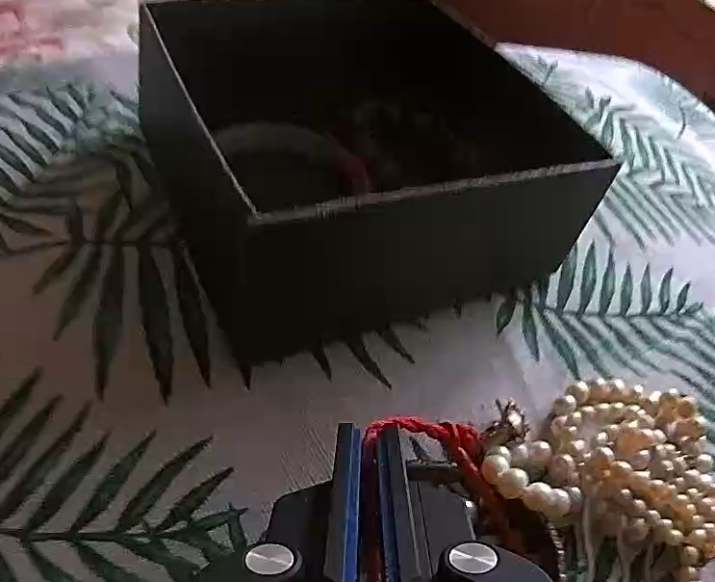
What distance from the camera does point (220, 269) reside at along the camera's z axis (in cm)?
15.2

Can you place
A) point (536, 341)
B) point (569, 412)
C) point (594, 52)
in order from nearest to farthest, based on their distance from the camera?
point (569, 412) → point (536, 341) → point (594, 52)

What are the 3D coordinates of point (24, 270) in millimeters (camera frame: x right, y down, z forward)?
(-107, -7, 169)

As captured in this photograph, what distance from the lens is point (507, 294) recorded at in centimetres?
20.7

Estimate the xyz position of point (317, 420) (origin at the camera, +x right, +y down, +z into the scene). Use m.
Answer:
(-0.011, 0.035, 0.159)

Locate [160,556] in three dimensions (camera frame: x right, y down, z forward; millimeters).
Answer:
(-47, 62, 125)

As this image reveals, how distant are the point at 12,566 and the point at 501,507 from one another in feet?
0.406

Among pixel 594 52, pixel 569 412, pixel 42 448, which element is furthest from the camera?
pixel 594 52

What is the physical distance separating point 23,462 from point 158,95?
120 millimetres

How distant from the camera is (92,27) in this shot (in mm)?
846

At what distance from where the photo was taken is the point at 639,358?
7.88 inches

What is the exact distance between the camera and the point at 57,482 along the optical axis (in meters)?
0.130

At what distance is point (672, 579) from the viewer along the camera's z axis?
0.462ft

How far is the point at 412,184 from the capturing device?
224 mm

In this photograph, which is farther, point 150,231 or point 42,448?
point 150,231

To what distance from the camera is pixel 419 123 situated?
0.810 ft

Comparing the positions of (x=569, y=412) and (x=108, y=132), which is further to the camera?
(x=108, y=132)

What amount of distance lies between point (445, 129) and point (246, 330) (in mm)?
136

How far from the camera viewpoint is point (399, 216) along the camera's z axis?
14.1 centimetres

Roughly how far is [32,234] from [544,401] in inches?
6.99

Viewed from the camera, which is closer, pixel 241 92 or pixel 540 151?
pixel 540 151

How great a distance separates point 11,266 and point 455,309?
0.487 feet

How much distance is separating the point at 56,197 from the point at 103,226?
0.026m
